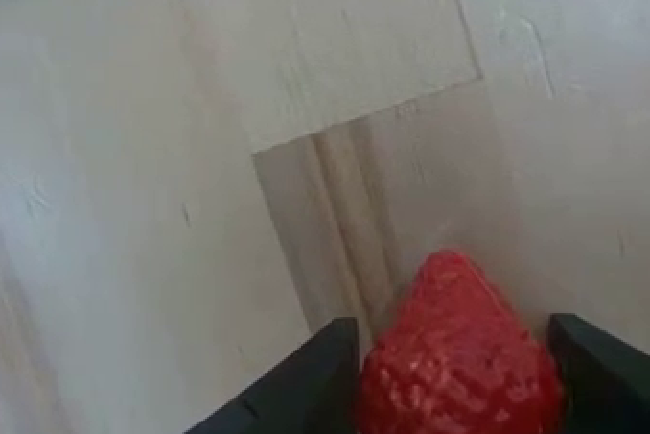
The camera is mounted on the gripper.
Please tell me the depth of the red strawberry at pixel (455, 369) as seen from the camera.
A) 9.3 centimeters
B) 3.3 centimeters
C) 15.6 centimeters
D) 5.6 centimeters
A
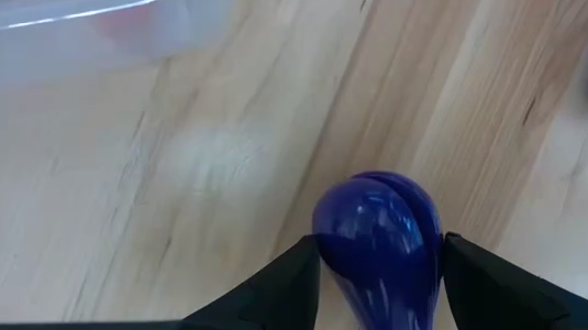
Please tell me the depth of the purple eggplant at pixel (381, 264) as seen from the camera.
A) 21.0 centimeters
B) 9.6 centimeters
C) 2.0 centimeters
D) 4.4 centimeters
B
